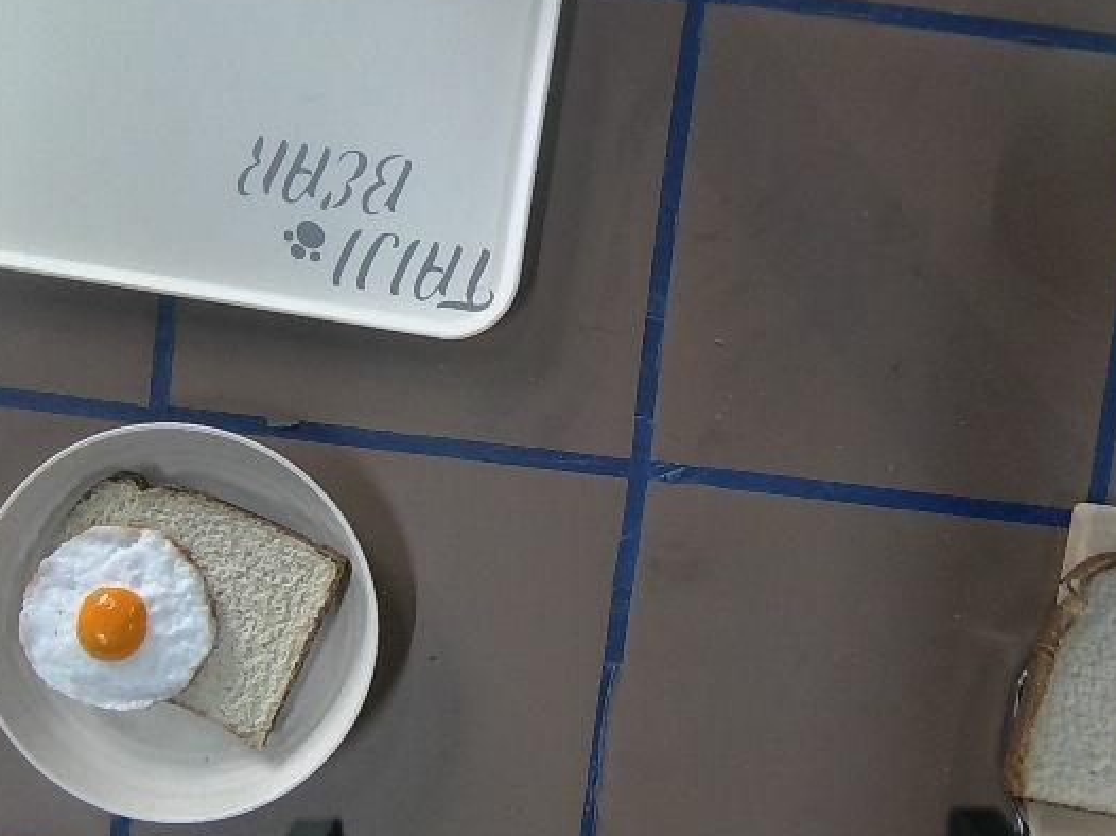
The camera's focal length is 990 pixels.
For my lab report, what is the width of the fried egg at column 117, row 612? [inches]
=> 3.7
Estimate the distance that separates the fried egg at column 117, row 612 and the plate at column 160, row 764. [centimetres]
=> 9.0
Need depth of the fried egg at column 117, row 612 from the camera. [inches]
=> 18.7
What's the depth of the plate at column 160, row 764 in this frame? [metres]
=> 0.510
